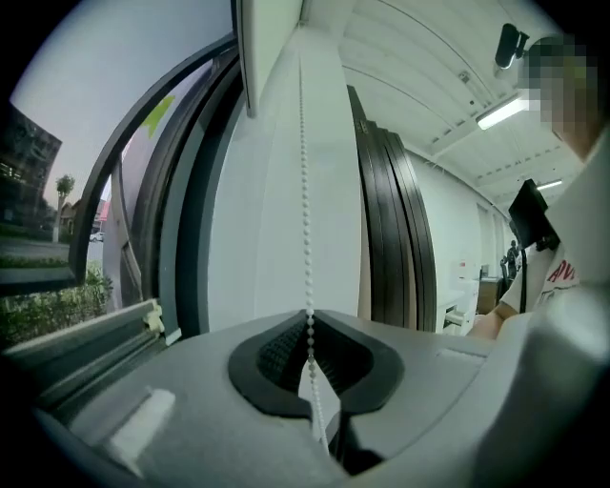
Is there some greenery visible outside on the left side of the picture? Yes, there are green plants outside on the left.
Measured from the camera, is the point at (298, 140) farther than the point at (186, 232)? yep
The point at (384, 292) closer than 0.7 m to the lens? yep
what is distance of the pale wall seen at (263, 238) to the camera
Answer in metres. 0.210 m
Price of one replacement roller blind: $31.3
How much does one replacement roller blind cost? One replacement roller blind costs $31.3.
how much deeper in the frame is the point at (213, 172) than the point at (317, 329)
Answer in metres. 0.090 m
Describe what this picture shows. A fisheye view of a white room beside an open window, with a beaded cord hanging over a grey surface and a person in a white top on the right.
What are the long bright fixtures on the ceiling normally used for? Lighting up a room
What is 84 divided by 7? 84 divided by 7 is 12.
